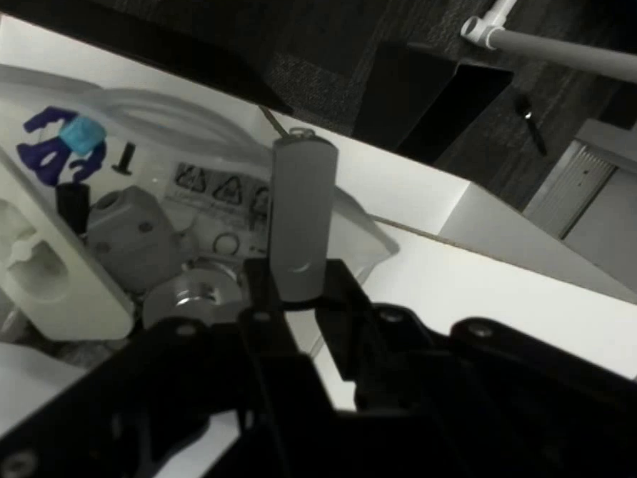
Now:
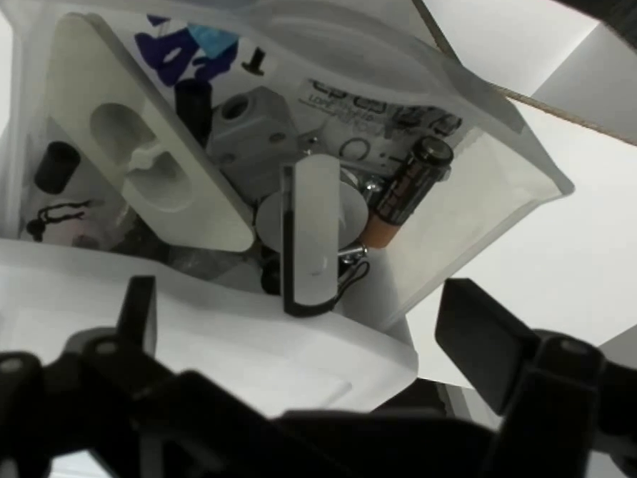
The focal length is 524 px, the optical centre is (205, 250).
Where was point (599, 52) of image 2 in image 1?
[475, 206]
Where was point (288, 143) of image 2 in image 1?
[159, 234]
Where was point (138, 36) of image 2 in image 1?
[18, 146]
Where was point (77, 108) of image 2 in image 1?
out of view
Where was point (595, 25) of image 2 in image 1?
[467, 185]
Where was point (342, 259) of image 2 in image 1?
hidden
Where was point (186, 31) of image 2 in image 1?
[58, 137]
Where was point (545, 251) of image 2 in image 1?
hidden
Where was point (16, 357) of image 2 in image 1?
on the gripper
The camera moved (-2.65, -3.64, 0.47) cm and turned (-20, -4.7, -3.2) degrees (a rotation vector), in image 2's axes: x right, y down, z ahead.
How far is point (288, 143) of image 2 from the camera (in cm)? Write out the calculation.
Same point in image 1: (159, 234)
Lens distortion: small
With the camera's turn undone = (159, 234) rotated by (20, 4.7, 3.2) degrees = (207, 40)
Disparity in y = 40 - 143 = -103 px
Pixels from centre = 40 - 250 = -210 px
Depth = (focal length × move down - pixels from centre × move ahead) / disparity = (524 × (-3.64) - (-210) × 0.47) / (-103) = (-1907.36 - (-98.7)) / (-103) = -1808.66 / (-103) = 17.6 cm
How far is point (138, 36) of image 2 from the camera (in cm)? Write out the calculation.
Same point in image 1: (18, 146)
Lens distortion: small
With the camera's turn undone = (18, 146) rotated by (20, 4.7, 3.2) degrees = (54, -73)
Disparity in y = -73 - 36 = -109 px
Pixels from centre = -73 - 250 = -323 px
Depth = (focal length × move down - pixels from centre × move ahead) / disparity = (524 × (-3.64) - (-323) × 0.47) / (-109) = (-1907.36 - (-151.81)) / (-109) = -1755.55 / (-109) = 16.1 cm
